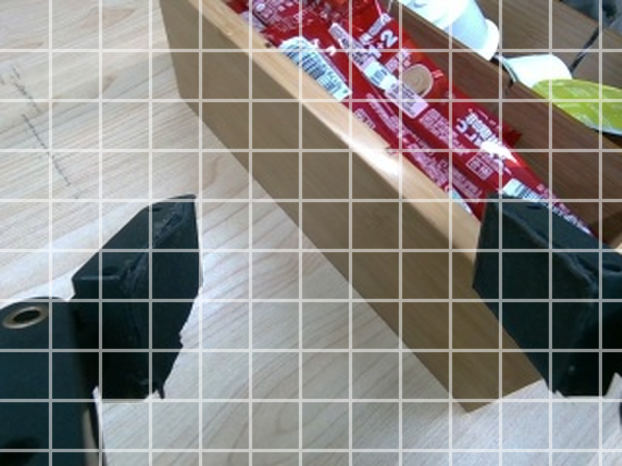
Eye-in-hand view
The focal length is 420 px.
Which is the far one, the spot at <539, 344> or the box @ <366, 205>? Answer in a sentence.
From the camera's viewpoint, the farther of the spot at <539, 344> and the box @ <366, 205> is the box @ <366, 205>.
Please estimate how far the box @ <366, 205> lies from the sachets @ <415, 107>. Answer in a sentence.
The box @ <366, 205> and the sachets @ <415, 107> are 2.0 inches apart.
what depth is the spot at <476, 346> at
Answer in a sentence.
The camera is separated from the spot at <476, 346> by 5.5 inches.
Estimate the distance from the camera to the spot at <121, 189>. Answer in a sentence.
Looking through the camera, the spot at <121, 189> is about 8.4 inches away.
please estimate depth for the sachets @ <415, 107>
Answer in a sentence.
The camera depth at the sachets @ <415, 107> is 6.7 inches.
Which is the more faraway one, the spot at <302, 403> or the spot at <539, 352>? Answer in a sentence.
In terms of distance to the camera, between the spot at <302, 403> and the spot at <539, 352> the larger belongs to the spot at <302, 403>.
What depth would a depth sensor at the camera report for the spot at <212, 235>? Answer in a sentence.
The estimated depth of the spot at <212, 235> from the camera is 8.0 inches.
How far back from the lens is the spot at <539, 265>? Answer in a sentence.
In this image, the depth of the spot at <539, 265> is roughly 3.2 inches.
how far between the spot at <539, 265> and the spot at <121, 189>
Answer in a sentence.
The segment joining the spot at <539, 265> and the spot at <121, 189> has a length of 7.7 inches.
